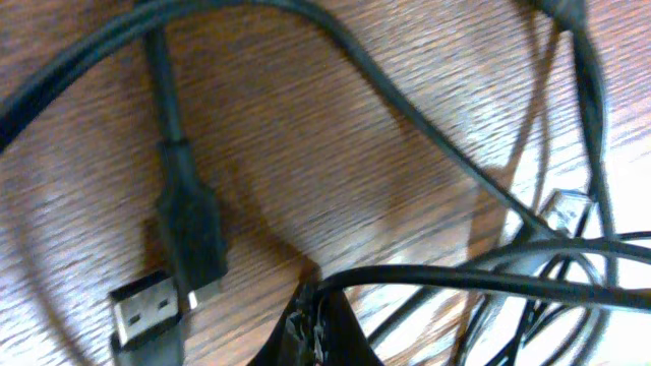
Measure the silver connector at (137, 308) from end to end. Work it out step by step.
Physical size ≈ 1.5 cm
Opposite edges: (114, 319), (176, 292)
Apparent size = √((176 - 114)² + (319 - 292)²) = 68 px
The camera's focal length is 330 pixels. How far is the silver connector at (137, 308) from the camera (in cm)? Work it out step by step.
Depth = focal length · physical size / apparent size = 330 · 1.5 / 68 = 7.3 cm
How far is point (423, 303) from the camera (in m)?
0.117
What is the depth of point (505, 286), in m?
0.084
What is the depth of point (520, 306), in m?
0.141
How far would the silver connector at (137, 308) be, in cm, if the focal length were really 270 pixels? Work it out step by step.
Depth = focal length · physical size / apparent size = 270 · 1.5 / 68 = 6.0 cm
